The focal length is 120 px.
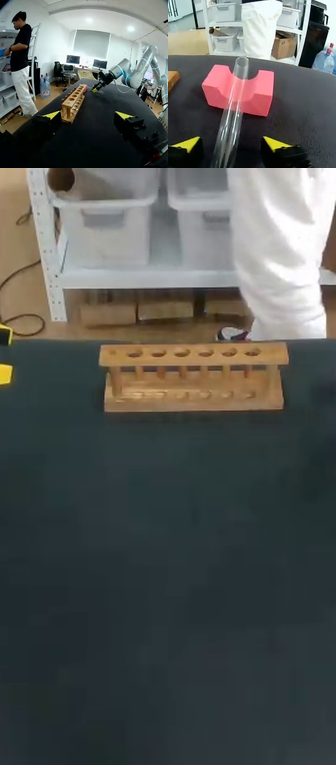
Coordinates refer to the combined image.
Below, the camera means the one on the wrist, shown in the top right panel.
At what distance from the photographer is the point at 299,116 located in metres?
0.147

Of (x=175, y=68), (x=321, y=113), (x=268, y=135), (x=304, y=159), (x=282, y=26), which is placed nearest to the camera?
(x=304, y=159)

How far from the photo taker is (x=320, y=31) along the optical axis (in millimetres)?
1235

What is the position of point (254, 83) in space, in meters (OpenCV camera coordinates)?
(0.003, -0.001, 0.137)

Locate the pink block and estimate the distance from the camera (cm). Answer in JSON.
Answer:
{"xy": [259, 97], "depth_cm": 12.5}

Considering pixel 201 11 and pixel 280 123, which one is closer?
pixel 280 123

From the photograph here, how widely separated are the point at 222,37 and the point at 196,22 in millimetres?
2359

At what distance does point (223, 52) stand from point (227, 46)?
10.9cm

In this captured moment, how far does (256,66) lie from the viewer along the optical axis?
227 millimetres

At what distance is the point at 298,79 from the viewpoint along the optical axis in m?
0.206

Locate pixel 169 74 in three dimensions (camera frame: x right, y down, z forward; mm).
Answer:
(-142, -20, 173)

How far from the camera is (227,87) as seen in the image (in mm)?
140

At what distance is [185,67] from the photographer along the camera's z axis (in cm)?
21.5

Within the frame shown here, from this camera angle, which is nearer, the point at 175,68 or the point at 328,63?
the point at 175,68

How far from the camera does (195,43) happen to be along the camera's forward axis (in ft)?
7.149

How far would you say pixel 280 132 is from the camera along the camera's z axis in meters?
0.128

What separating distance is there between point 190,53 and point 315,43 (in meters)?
2.003
